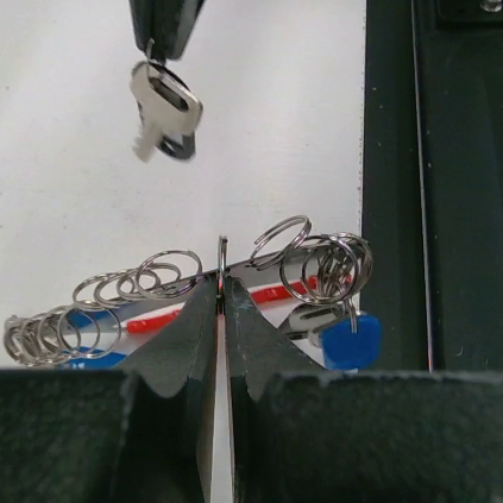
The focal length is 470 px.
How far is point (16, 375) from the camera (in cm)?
3.4
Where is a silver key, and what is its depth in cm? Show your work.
Location: (169, 107)
Edges: (140, 111), (201, 107)
Size in pixels = √((201 - 140)² + (111 - 107)²) = 61 px
True size ≈ 1.8 cm
Distance = focal length × true size / size in pixels = 470 × 1.8 / 61 = 13.9 cm
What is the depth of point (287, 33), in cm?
34.6
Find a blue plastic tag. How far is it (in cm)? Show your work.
Location: (349, 351)
Edges: (323, 348), (380, 337)
Size in pixels = √((380 - 323)² + (348 - 337)²) = 58 px
True size ≈ 2.0 cm
Distance = focal length × true size / size in pixels = 470 × 2.0 / 58 = 16.2 cm
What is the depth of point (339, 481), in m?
0.029
